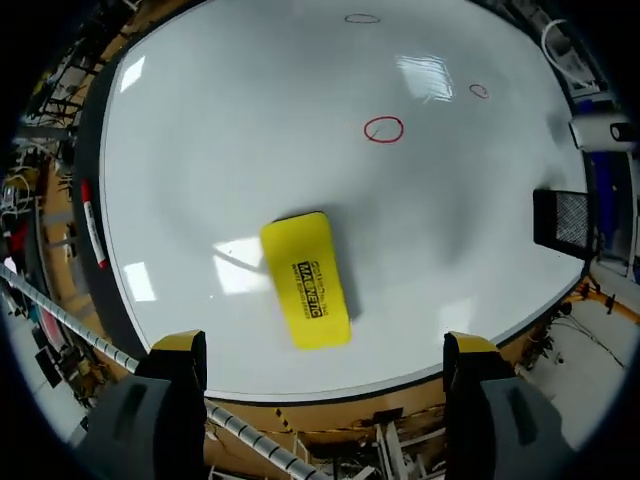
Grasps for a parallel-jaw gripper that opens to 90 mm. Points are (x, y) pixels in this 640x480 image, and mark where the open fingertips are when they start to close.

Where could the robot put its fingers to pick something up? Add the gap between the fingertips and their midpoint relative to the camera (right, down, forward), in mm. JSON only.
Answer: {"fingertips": [[269, 289], [352, 272]], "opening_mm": 71, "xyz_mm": [-13, 30, 171]}

